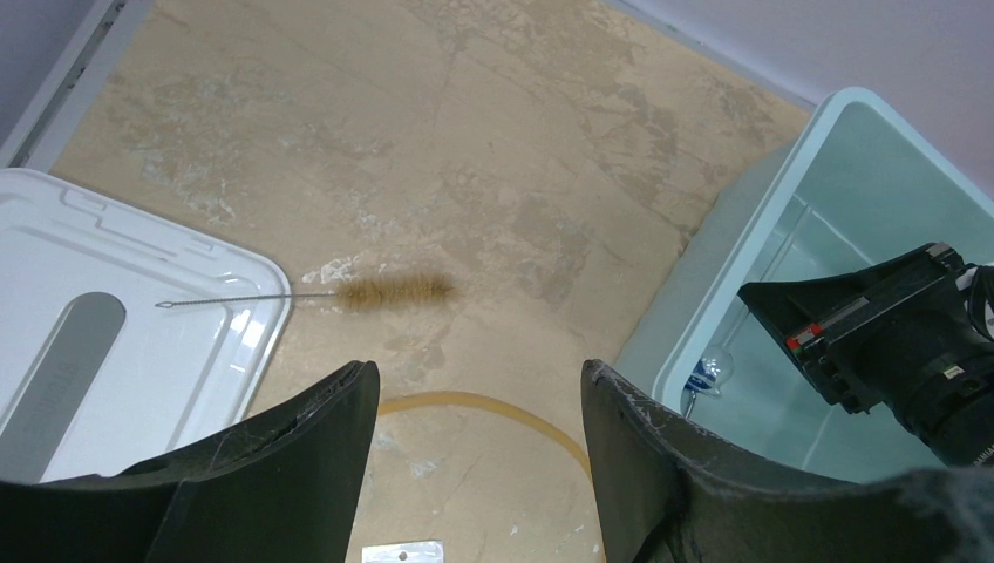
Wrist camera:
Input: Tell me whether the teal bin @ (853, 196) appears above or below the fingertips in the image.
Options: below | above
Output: above
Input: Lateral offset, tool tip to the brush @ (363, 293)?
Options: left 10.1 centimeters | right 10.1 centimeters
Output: left 10.1 centimeters
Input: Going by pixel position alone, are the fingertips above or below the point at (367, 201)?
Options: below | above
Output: below
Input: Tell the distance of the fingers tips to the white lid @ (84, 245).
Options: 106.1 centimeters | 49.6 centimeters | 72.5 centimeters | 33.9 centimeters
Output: 33.9 centimeters
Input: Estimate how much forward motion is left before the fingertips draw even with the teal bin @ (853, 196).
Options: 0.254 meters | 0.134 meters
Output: 0.254 meters
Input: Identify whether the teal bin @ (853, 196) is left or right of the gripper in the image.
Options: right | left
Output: right
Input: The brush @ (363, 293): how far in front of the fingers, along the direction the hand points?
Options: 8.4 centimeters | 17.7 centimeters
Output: 17.7 centimeters
